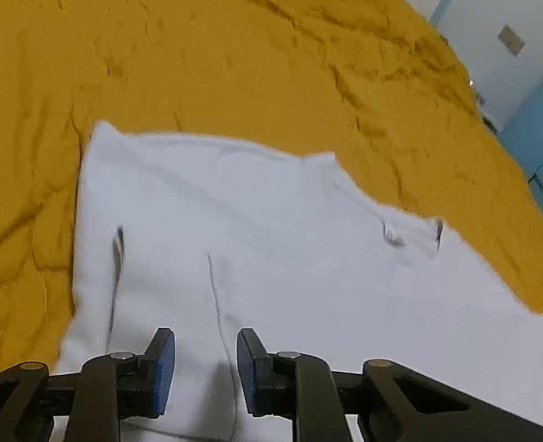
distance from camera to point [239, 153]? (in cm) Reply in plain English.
In camera coordinates, point [239, 153] has a depth of 32.0 centimeters.
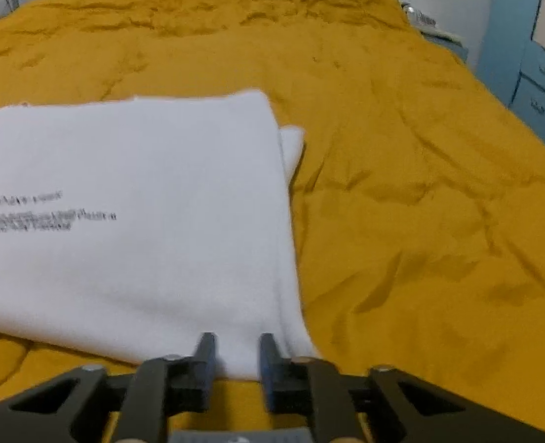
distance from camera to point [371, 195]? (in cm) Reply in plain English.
In camera coordinates, point [371, 195] has a depth of 28.0 centimeters.
